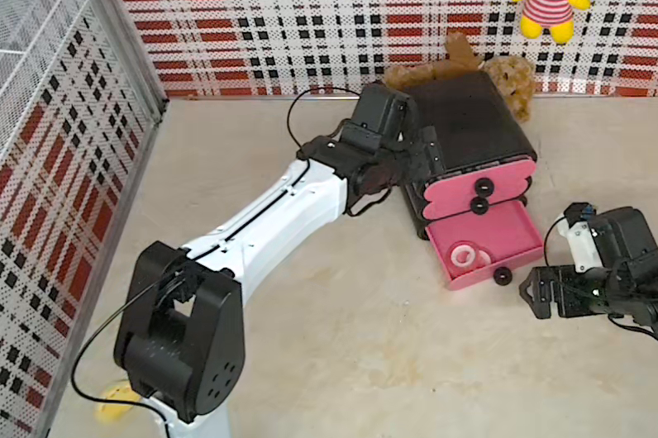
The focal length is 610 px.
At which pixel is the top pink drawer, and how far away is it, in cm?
(514, 170), 90.6 cm
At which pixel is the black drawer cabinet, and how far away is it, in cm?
(474, 128), 97.1 cm
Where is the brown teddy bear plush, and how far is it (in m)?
(517, 80), 1.158 m
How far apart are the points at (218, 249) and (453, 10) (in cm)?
75.3
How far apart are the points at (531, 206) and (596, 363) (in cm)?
27.4
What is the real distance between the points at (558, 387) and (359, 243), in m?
0.386
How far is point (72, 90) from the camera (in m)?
1.005
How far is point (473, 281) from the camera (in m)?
0.962
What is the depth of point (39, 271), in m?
0.902
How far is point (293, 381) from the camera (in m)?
0.879
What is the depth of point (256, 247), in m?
0.531
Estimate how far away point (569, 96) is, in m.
1.273
